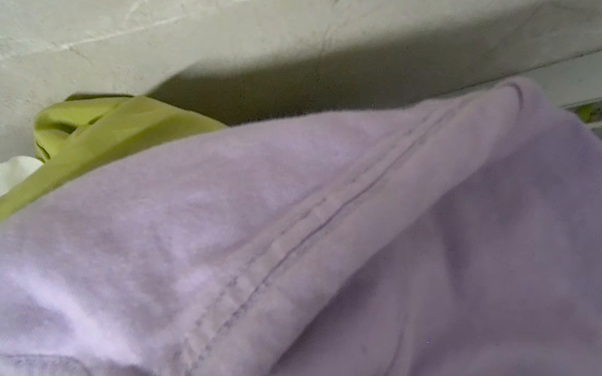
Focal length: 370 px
- Which one is farther, camera-wise: the spot at (595,80) or the spot at (19,267)?
- the spot at (595,80)
- Which one is farther, camera-wise: the spot at (211,33) or the spot at (108,324)?
- the spot at (211,33)
- Estimate how far from the lens the spot at (409,75) is.
- 0.184 metres
- Quick sanity check: the spot at (227,27) more than 0.23 metres out from the camera?
- nope
- The spot at (233,54): less than 0.1 metres from camera?
- nope
- What is the distance between the spot at (227,27) and the spot at (19,267), measured point to point?
- 0.116 metres
- how far apart the spot at (409,75) and the spot at (595,80)
- 0.076 metres
